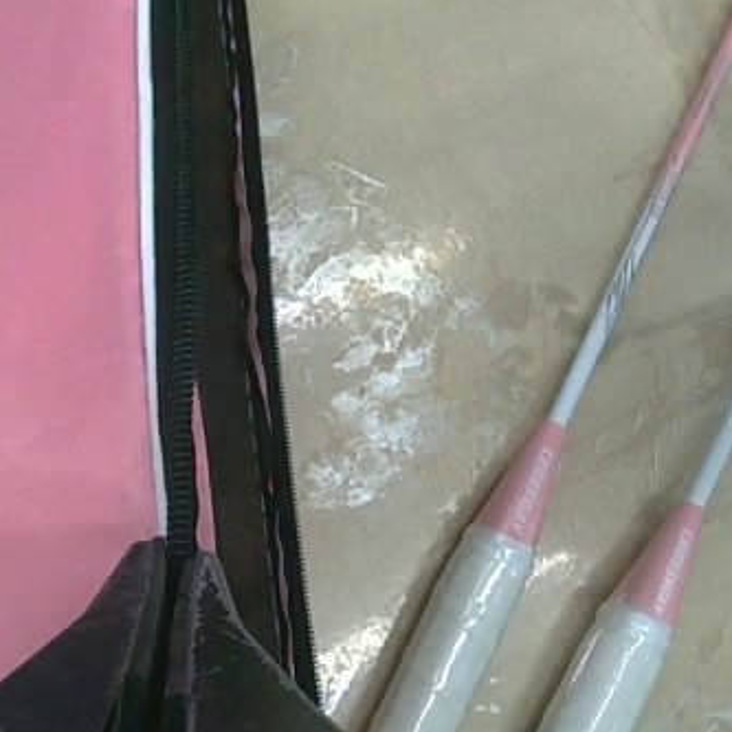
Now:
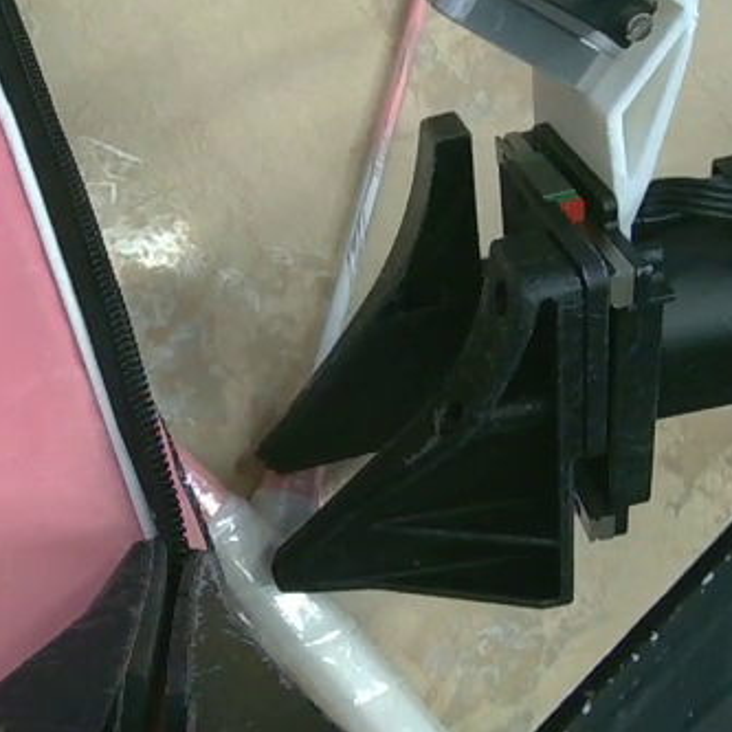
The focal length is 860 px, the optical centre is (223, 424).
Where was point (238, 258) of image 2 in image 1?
[477, 288]
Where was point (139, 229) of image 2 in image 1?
[376, 254]
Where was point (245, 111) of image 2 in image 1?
[500, 136]
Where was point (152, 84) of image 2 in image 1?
[405, 109]
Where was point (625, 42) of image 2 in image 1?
out of view
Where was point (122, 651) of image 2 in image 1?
on the gripper
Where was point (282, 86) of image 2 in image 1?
[544, 110]
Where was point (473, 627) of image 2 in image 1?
[703, 707]
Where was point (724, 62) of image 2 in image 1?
out of view
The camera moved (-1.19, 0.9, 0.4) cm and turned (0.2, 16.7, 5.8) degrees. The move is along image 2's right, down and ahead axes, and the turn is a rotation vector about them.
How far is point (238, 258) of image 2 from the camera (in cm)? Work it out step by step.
Match in image 1: (477, 288)
Lens distortion: small
Without the rotation = (477, 288) rotated by (-0.2, -16.7, -5.8) degrees = (206, 285)
Disparity in x = 206 − 238 = -32 px
Pixels from centre = 206 − 223 = -17 px
Depth = (focal length × move right − pixels from centre × move ahead) ÷ disparity = (860 × (-1.19) − (-17) × 0.4) ÷ (-32) = (-1023.4 − (-6.8)) ÷ (-32) = -1016.6 ÷ (-32) = 31.8 cm
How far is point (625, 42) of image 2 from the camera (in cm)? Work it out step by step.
Match in image 1: out of view, so can't triangulate
Depth ≈ 17.0 cm
